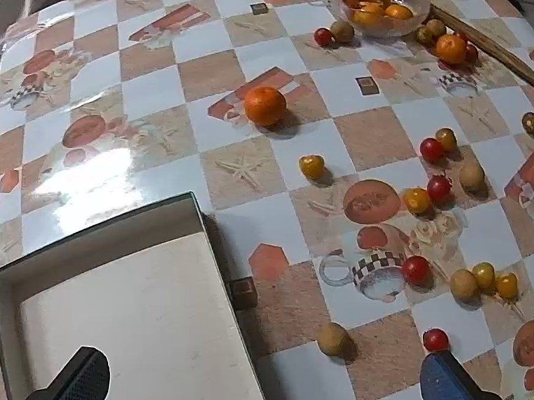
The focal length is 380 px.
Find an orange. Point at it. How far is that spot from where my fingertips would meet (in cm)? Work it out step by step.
Where the fingertips would meet: at (261, 340), depth ≈ 13.1 cm
Orange: at (263, 103), depth ≈ 32.0 cm
Forward = object depth - fingertip depth = 32.0 - 13.1 = 18.9 cm
Right of the fingertips ≈ 0.1 cm
Down from the fingertips ≈ -16.0 cm
Distance = √(forward² + right² + down²) = √(18.9² + 0.1² + (-16.0)²) = 24.8 cm
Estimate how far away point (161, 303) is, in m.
0.295
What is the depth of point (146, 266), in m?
0.306
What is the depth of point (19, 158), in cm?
35.4
